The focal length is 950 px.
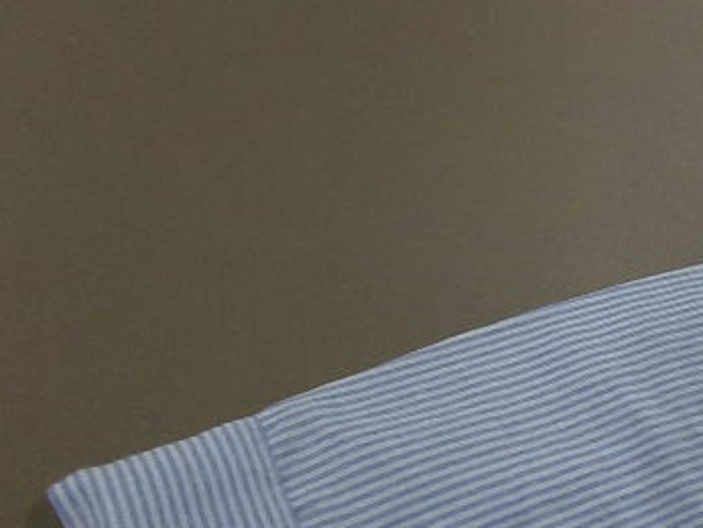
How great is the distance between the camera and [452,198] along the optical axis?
0.260 meters

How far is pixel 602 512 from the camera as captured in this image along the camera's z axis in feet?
0.693

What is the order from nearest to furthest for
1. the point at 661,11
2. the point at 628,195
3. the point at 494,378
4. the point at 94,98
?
the point at 494,378, the point at 94,98, the point at 628,195, the point at 661,11

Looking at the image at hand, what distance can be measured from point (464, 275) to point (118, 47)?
0.112 metres

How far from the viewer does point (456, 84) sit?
0.939 ft

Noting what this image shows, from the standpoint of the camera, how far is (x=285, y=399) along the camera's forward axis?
21.4cm

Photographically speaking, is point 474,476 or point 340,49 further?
point 340,49

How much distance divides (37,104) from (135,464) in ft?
0.335

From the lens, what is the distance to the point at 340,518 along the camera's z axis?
0.197 m

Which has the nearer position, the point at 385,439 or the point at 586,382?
the point at 385,439

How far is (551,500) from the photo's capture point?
210mm

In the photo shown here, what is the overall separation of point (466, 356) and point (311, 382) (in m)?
0.039

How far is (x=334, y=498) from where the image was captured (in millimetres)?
200

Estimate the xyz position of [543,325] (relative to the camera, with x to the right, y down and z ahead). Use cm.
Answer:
(4.9, 1.6, 24.0)

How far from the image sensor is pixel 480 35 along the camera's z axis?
11.89 inches

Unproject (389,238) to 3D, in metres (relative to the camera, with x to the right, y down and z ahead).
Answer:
(0.010, -0.007, 0.247)

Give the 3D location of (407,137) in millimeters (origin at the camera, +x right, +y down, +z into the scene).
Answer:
(16, -36, 269)

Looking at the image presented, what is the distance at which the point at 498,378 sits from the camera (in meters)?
0.227

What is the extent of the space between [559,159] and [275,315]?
0.343 ft

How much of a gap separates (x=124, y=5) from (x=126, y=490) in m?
0.145

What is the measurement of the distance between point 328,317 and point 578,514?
74 millimetres

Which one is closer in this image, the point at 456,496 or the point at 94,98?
the point at 456,496

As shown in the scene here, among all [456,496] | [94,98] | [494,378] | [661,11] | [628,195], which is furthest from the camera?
[661,11]
